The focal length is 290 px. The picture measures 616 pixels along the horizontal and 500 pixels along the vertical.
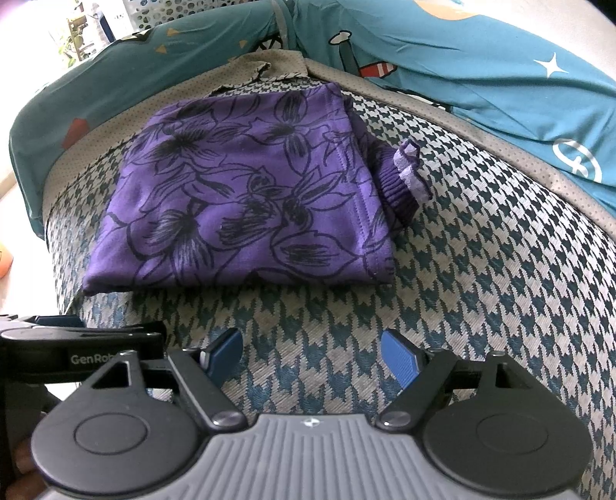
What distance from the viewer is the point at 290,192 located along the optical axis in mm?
196

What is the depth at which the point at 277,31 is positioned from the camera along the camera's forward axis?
40.3 centimetres

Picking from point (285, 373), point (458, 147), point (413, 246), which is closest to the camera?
point (285, 373)

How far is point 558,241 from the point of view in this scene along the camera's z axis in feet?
0.620

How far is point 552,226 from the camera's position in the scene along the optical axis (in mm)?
199

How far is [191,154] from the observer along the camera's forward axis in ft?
0.695

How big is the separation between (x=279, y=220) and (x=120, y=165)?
0.844 feet

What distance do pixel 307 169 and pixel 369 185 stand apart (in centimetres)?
5.0

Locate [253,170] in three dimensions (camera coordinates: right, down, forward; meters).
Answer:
(-0.044, -0.071, 0.206)

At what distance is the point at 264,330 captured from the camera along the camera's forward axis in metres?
0.173

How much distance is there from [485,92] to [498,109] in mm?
26

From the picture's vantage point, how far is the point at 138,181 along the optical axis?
0.196 m

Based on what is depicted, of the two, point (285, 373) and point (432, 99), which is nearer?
point (285, 373)

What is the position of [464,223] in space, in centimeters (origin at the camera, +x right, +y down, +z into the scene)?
(12.4, -3.3, 21.0)

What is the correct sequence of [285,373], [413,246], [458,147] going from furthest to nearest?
[458,147] → [413,246] → [285,373]

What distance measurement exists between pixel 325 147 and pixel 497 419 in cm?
20.9

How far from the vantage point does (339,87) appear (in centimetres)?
25.3

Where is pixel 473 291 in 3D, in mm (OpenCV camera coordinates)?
(112, 19, 177)

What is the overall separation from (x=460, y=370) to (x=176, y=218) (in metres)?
0.184

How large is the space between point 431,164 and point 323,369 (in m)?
0.215

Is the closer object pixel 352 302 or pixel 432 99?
pixel 352 302

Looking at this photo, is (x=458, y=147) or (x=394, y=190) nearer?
(x=394, y=190)

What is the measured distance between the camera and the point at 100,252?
0.537ft
